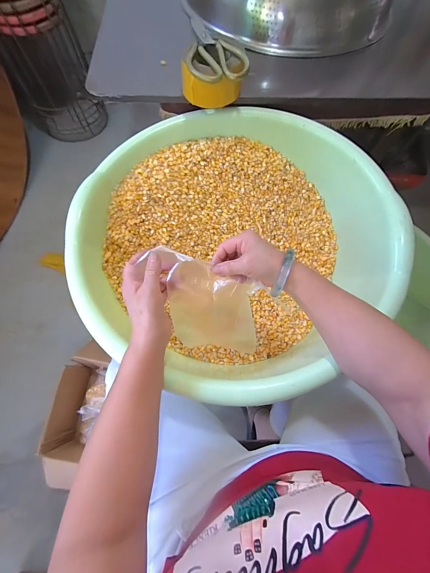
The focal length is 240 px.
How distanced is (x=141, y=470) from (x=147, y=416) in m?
0.053

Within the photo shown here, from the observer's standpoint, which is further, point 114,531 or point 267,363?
point 267,363

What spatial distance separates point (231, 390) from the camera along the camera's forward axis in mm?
324

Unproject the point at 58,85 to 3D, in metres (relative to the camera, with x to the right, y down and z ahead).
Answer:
(-0.698, -0.896, 1.076)

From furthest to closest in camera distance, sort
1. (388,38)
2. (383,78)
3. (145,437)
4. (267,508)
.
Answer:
(383,78), (388,38), (145,437), (267,508)

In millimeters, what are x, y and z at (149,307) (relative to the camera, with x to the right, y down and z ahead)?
(-81, 26, 298)

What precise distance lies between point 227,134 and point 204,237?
244mm

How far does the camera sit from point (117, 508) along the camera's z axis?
0.237 metres

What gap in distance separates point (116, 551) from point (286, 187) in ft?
2.076

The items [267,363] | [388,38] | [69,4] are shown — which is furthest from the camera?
[388,38]

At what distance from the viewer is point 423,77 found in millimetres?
1296

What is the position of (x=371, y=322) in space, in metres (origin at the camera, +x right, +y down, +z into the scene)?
(0.188, 0.043, 0.290)

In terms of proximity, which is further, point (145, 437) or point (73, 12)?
point (73, 12)

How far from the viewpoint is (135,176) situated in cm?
50.3

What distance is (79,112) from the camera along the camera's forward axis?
1.201m

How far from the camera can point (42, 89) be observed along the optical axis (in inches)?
42.59

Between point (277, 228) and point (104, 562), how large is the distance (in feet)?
1.887

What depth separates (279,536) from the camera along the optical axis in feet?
0.620

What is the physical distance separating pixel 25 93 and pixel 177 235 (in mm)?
1287

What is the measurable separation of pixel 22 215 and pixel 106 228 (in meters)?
0.931

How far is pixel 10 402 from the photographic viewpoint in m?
0.901

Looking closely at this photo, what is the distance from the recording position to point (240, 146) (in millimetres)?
550

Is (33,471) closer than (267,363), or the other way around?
(267,363)
